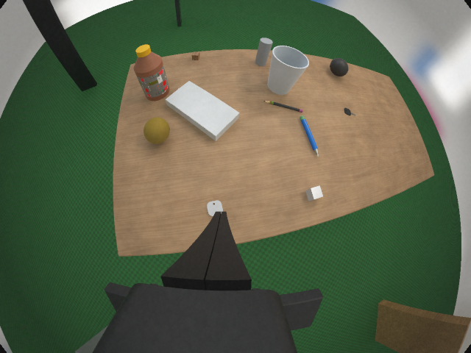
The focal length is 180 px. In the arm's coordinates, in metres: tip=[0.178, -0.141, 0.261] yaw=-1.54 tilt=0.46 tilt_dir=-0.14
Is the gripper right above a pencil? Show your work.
Pencil: at (284, 106)
Where the gripper would land: (219, 222)
Error right in the picture ≈ 0.155 m
Error up in the picture ≈ 0.266 m
Picture right, in the arm's axes = (cos(yaw), sin(yaw)) = (cos(-1.54), sin(-1.54)) = (0.031, -1.000)
Picture up, in the arm's axes = (-sin(yaw), cos(yaw)) = (1.000, 0.031)
Move = error right × picture right + error up × picture up = 0.155 × (0.031, -1.000) + 0.266 × (1.000, 0.031) = (0.271, -0.147) m
Target = tip + move = (0.178, -0.141) + (0.271, -0.147) = (0.449, -0.288) m
Length of the move = √(0.271² + (-0.147)²) = 0.308 m
Lined up (within 0.02 m)? 0.308 ≥ 0.02, so no
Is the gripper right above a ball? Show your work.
Ball: at (157, 130)
Where the gripper would land: (219, 222)
Error right in the picture ≈ -0.119 m
Error up in the picture ≈ 0.163 m
Picture right, in the arm's axes = (cos(yaw), sin(yaw)) = (cos(-1.54), sin(-1.54)) = (0.031, -1.000)
Picture up, in the arm's axes = (-sin(yaw), cos(yaw)) = (1.000, 0.031)
Move = error right × picture right + error up × picture up = -0.119 × (0.031, -1.000) + 0.163 × (1.000, 0.031) = (0.159, 0.124) m
Target = tip + move = (0.178, -0.141) + (0.159, 0.124) = (0.337, -0.017) m
Length of the move = √(0.159² + 0.124²) = 0.202 m
Lined up (within 0.02 m)? 0.202 ≥ 0.02, so no
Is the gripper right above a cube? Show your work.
Cube: at (314, 193)
Where the gripper would land: (219, 222)
Error right in the picture ≈ 0.187 m
Error up in the picture ≈ 0.048 m
Picture right, in the arm's axes = (cos(yaw), sin(yaw)) = (cos(-1.54), sin(-1.54)) = (0.031, -1.000)
Picture up, in the arm's axes = (-sin(yaw), cos(yaw)) = (1.000, 0.031)
Move = error right × picture right + error up × picture up = 0.187 × (0.031, -1.000) + 0.048 × (1.000, 0.031) = (0.054, -0.186) m
Target = tip + move = (0.178, -0.141) + (0.054, -0.186) = (0.232, -0.327) m
Length of the move = √(0.054² + (-0.186)²) = 0.194 m
Lined up (within 0.02 m)? 0.194 ≥ 0.02, so no
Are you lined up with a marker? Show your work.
Marker: at (309, 134)
Where the gripper would land: (219, 222)
Error right in the picture ≈ 0.205 m
Error up in the picture ≈ 0.186 m
Picture right, in the arm's axes = (cos(yaw), sin(yaw)) = (cos(-1.54), sin(-1.54)) = (0.031, -1.000)
Picture up, in the arm's axes = (-sin(yaw), cos(yaw)) = (1.000, 0.031)
Move = error right × picture right + error up × picture up = 0.205 × (0.031, -1.000) + 0.186 × (1.000, 0.031) = (0.192, -0.199) m
Target = tip + move = (0.178, -0.141) + (0.192, -0.199) = (0.370, -0.340) m
Length of the move = √(0.192² + (-0.199)²) = 0.277 m
Lined up (within 0.02 m)? 0.277 ≥ 0.02, so no
